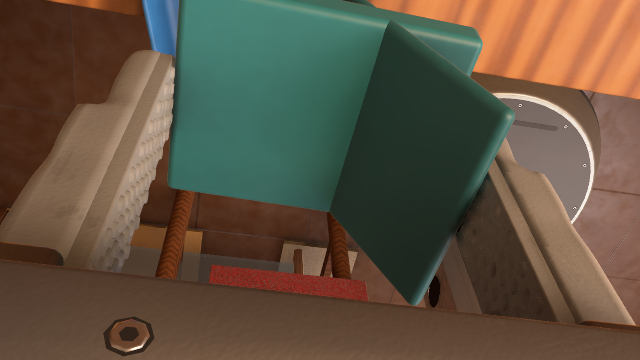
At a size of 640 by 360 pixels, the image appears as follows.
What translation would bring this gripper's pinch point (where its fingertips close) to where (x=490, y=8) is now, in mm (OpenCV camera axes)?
(110, -91, 219)

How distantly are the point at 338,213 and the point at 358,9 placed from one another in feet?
0.19

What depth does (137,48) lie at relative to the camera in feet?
4.20

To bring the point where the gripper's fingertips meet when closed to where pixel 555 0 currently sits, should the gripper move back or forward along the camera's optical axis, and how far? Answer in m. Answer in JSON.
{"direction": "forward", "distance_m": 0.218}

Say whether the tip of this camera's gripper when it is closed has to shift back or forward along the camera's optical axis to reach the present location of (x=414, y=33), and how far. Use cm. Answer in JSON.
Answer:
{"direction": "back", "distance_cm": 1.9}

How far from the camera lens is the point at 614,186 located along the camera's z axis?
5.137ft

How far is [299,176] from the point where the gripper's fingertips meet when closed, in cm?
1.8

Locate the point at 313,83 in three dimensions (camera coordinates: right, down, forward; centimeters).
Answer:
(-0.2, -2.3, 14.0)

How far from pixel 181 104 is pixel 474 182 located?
0.07 metres

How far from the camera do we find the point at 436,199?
0.13 meters

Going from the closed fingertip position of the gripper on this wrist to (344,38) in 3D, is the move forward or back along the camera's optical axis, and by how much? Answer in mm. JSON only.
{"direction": "back", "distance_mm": 19}

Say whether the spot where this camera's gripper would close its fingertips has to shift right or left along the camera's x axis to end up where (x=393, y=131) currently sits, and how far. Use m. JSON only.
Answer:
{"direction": "right", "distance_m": 0.019}

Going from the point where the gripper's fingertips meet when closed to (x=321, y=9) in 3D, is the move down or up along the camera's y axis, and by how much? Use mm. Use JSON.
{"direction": "up", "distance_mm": 20}

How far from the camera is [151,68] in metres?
0.13

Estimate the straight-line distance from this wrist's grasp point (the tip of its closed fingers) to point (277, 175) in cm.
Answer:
2.0

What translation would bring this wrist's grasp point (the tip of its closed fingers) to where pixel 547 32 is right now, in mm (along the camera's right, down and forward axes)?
(151, -79, 231)

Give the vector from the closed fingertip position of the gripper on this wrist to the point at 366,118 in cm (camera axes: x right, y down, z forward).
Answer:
(1.4, 0.2, -0.7)

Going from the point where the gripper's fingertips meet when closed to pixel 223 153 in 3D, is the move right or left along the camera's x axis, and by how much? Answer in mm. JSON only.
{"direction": "left", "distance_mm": 23}

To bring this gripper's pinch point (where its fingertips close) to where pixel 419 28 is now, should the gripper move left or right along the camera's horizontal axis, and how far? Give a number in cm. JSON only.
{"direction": "right", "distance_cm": 2.5}

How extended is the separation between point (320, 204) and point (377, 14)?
57 mm
